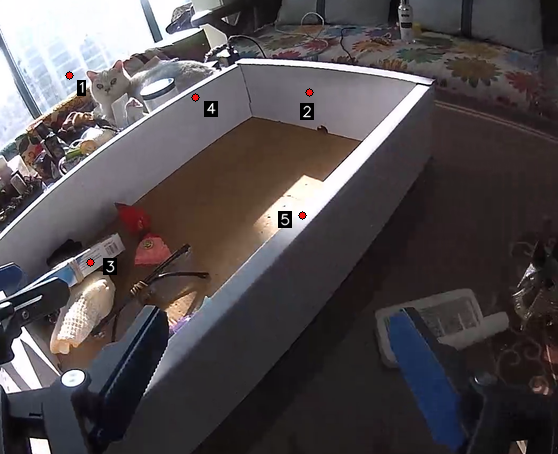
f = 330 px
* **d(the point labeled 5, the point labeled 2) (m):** 0.281
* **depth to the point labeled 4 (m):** 0.436
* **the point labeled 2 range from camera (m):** 0.420
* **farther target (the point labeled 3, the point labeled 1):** point labeled 1
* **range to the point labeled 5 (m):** 0.202
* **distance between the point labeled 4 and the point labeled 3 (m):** 0.271
